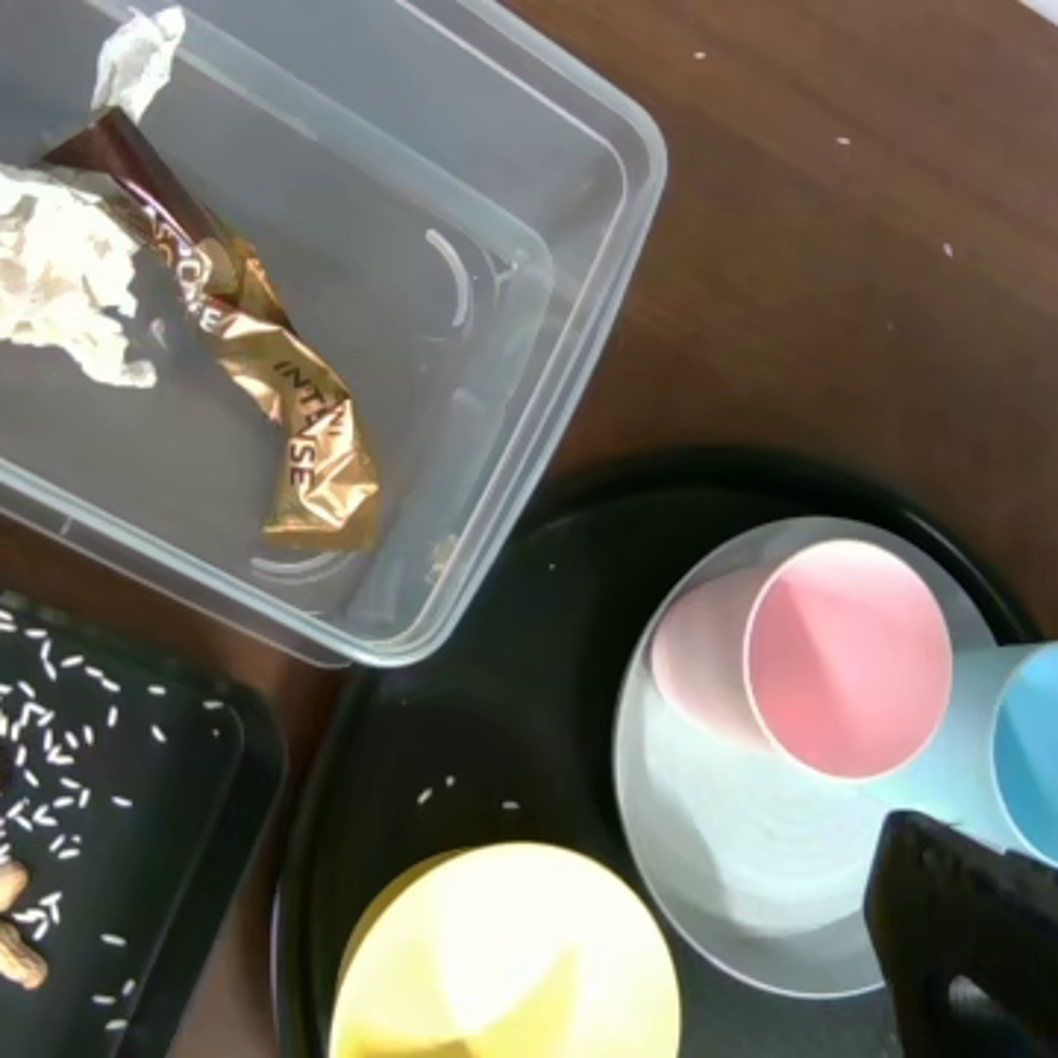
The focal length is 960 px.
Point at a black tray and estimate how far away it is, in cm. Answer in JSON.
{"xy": [154, 877], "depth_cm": 32.6}
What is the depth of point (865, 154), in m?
0.443
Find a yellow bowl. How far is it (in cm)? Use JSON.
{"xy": [506, 953], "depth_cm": 35.0}
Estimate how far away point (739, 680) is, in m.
0.298
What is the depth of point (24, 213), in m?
0.291
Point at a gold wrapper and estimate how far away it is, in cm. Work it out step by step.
Location: (324, 515)
Edges: (101, 112), (357, 549)
Size in pixels = √((357 − 101)² + (549 − 112)²) = 506 px
True size ≈ 15.9 cm
Depth = focal length × true size / size in pixels = 960 × 15.9 / 506 = 30.2 cm
